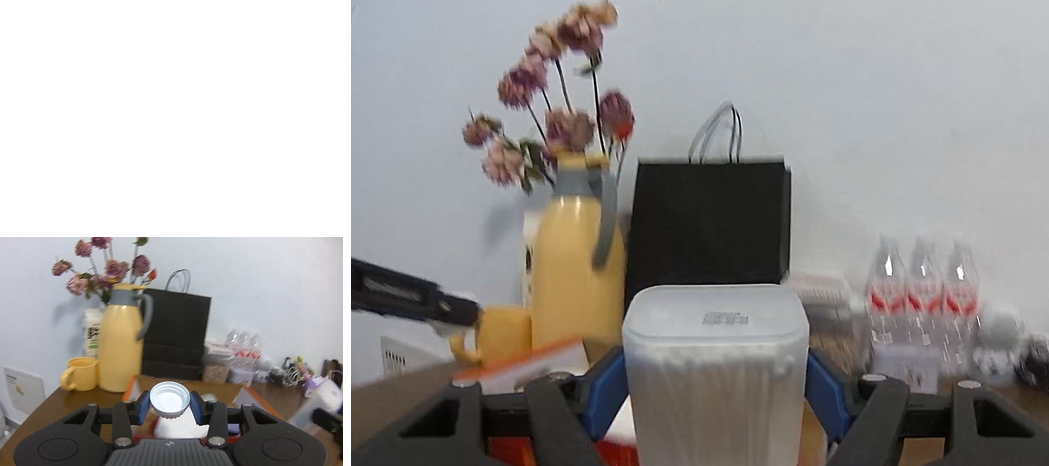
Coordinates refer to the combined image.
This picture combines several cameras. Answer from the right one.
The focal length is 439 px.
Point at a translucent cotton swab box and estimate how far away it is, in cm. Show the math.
Position in the image: (715, 376)
Opposite edges: (627, 381), (806, 378)
Apparent span = sqrt((806 - 627)^2 + (381 - 378)^2) = 179 px
True span: about 4.8 cm
Depth = focal length * true span / apparent span = 439 * 4.8 / 179 = 11.8 cm
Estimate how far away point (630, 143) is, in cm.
78.5
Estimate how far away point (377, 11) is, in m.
1.16
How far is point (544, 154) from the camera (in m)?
0.66
